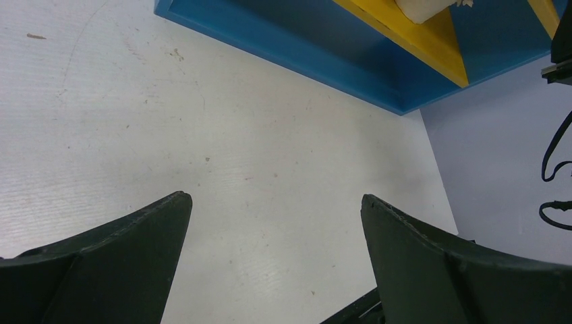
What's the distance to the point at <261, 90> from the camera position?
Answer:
Estimated at 40.1 centimetres.
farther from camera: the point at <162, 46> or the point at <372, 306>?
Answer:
The point at <372, 306> lies farther out.
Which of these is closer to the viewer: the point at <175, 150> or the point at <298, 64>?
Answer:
The point at <175, 150>, it seems.
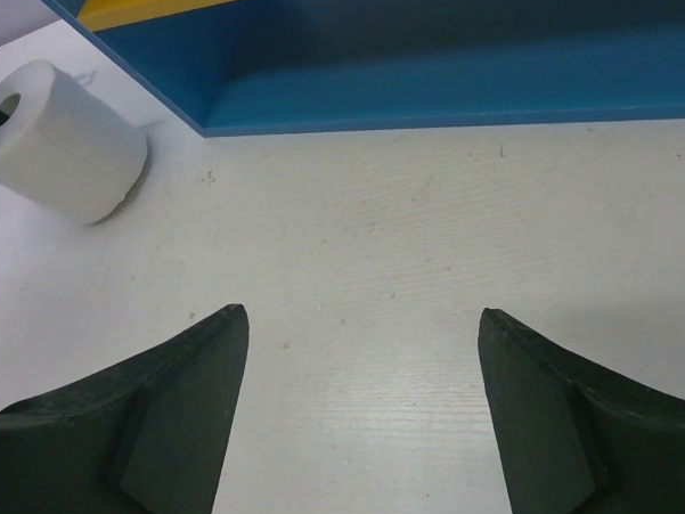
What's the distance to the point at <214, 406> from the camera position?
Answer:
Estimated at 11.9 centimetres.
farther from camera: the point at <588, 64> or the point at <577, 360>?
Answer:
The point at <588, 64> lies farther out.
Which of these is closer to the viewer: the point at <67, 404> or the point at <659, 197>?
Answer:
The point at <67, 404>, it seems.
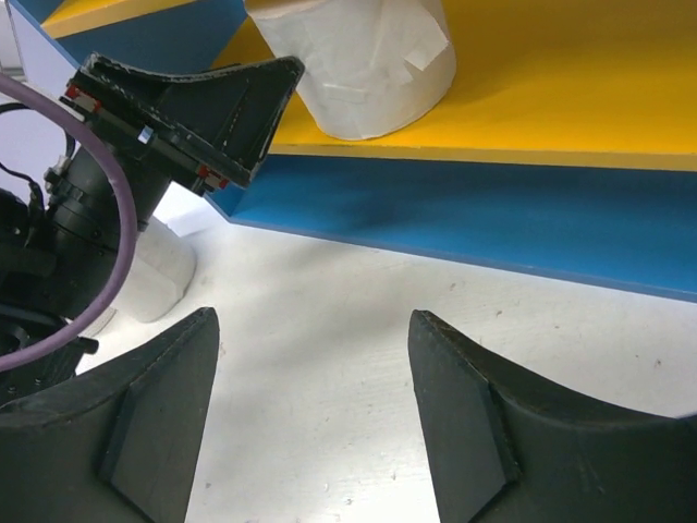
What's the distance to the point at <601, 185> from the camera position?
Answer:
Estimated at 38.7 centimetres.
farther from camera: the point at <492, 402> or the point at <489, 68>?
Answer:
The point at <489, 68> lies farther out.
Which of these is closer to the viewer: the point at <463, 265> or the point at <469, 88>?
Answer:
The point at <469, 88>, it seems.
